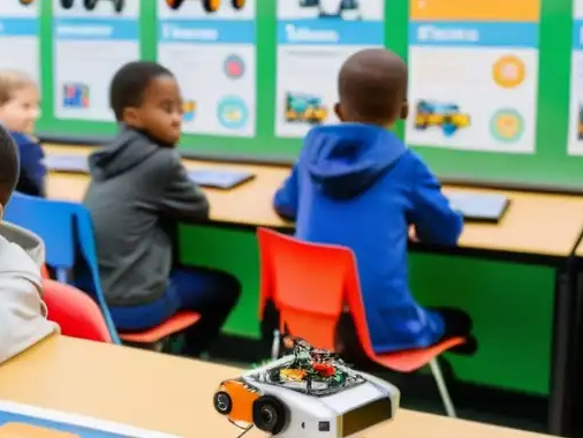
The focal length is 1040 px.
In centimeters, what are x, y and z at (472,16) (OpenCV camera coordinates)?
(64, -72, 375)

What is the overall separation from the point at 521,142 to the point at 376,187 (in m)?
1.18

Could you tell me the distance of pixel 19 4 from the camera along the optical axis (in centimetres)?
461

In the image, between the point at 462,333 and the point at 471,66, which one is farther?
the point at 471,66

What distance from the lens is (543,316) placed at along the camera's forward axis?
375cm

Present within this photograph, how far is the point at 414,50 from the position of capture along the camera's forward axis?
152 inches

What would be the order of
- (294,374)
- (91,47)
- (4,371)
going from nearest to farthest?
(294,374)
(4,371)
(91,47)

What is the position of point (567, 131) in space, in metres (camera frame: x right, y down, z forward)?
(0.95, -0.30, 3.70)

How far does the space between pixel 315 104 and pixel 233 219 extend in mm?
1065

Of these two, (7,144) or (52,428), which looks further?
(7,144)

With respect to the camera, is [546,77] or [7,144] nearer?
[7,144]

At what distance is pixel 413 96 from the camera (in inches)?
154

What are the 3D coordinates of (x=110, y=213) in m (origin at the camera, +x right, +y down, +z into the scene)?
(-0.53, -0.01, 3.02)

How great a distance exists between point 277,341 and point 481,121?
4.16 feet

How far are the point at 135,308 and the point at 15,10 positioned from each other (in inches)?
86.3

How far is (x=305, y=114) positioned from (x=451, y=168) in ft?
2.00

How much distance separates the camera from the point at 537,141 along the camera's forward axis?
3763 millimetres

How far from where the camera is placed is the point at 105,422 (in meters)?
1.39

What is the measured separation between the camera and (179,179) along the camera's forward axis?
3060mm

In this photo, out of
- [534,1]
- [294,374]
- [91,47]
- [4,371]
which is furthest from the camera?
[91,47]

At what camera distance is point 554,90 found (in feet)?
12.1

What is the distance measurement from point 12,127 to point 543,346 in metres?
2.07

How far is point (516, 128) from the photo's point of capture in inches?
149
